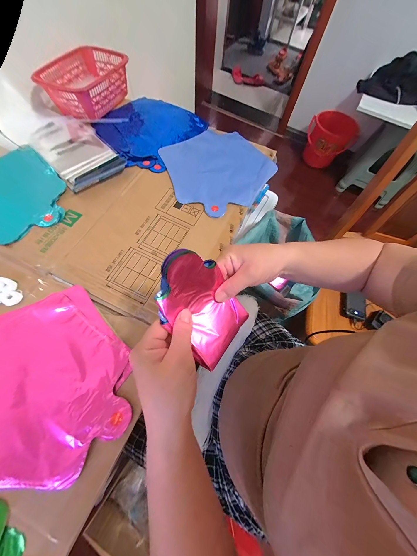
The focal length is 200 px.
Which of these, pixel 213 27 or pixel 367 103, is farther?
pixel 213 27

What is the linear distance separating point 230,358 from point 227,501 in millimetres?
246

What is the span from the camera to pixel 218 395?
1.381 feet

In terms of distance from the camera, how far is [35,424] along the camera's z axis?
255 millimetres

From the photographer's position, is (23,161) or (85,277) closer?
(85,277)

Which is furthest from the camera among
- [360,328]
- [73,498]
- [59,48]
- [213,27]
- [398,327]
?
[213,27]

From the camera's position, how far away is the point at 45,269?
1.114ft

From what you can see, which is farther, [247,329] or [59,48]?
[59,48]

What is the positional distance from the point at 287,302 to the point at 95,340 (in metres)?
0.50

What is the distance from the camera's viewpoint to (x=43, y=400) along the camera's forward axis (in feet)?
0.87

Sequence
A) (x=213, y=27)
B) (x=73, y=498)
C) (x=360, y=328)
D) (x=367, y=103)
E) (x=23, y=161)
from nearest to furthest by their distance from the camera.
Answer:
1. (x=73, y=498)
2. (x=23, y=161)
3. (x=360, y=328)
4. (x=367, y=103)
5. (x=213, y=27)

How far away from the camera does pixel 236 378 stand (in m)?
0.41

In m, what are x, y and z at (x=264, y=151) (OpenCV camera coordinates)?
(0.143, -0.321, 0.505)

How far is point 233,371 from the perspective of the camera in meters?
0.43

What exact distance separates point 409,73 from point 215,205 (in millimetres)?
1729

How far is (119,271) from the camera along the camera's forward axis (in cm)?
34.8

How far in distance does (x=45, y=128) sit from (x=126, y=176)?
0.29m

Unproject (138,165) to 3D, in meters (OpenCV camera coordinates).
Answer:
(-0.157, -0.251, 0.446)

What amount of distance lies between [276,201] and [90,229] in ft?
2.96

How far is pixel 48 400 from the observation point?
265mm

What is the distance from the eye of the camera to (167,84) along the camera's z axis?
1057 mm

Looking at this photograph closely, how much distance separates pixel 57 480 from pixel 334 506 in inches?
11.57

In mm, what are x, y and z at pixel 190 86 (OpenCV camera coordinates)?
(-94, -1017, 1059)
